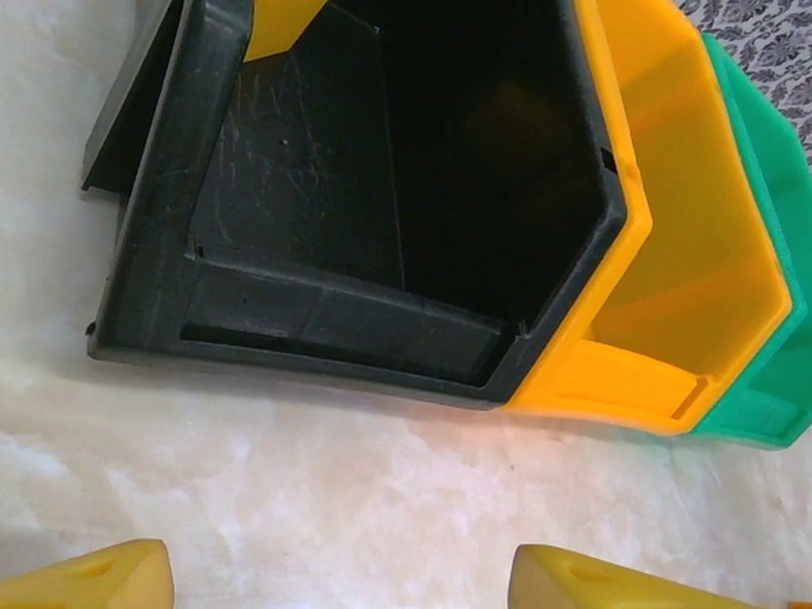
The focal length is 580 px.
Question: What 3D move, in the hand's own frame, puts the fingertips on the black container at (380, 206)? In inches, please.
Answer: 0.6 inches right, 1.1 inches up and 5.8 inches forward

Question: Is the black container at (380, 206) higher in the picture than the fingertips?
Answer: yes

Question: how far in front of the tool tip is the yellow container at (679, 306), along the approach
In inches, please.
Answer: 6.4 inches

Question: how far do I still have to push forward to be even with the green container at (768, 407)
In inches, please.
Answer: 6.8 inches

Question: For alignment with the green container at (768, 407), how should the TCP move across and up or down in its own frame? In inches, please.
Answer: 8.2 inches right and 2.8 inches down

